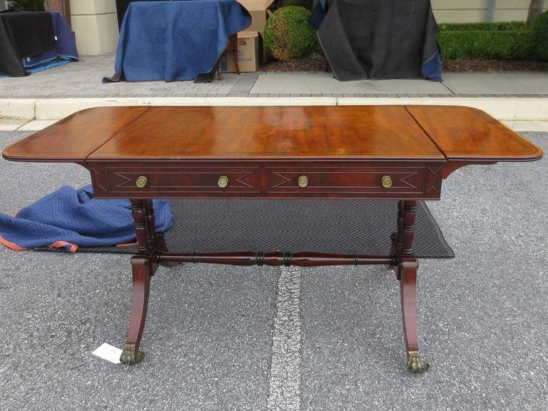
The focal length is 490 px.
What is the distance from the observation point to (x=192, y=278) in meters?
2.66

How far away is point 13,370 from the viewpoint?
6.57 ft

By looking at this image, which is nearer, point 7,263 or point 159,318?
point 159,318

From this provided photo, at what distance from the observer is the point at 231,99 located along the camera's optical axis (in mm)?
5578

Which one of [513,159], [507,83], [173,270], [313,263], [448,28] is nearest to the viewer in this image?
[513,159]

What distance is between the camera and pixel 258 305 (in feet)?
7.95

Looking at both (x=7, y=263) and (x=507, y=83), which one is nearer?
(x=7, y=263)

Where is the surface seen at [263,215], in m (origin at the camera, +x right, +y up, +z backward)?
(-0.07, -0.07, -3.38)

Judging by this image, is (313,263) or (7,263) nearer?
(313,263)

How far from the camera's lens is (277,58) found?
773cm

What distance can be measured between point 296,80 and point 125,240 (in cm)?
421

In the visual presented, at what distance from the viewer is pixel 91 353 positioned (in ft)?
6.90

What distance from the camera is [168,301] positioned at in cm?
246

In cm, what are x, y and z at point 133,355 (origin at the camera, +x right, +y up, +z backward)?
(-58, -62, -202)

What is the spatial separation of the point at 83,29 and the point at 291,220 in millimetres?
7986

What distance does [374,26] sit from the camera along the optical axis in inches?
236

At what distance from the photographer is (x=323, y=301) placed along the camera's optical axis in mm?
2453

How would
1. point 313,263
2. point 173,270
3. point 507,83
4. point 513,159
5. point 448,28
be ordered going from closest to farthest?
point 513,159, point 313,263, point 173,270, point 507,83, point 448,28

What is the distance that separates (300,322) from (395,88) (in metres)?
4.40

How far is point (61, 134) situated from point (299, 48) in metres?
5.63

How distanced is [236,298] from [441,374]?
3.38 ft

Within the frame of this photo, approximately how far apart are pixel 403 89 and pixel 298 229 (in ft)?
11.4

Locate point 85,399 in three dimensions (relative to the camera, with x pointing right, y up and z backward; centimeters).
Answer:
(-72, -74, -186)
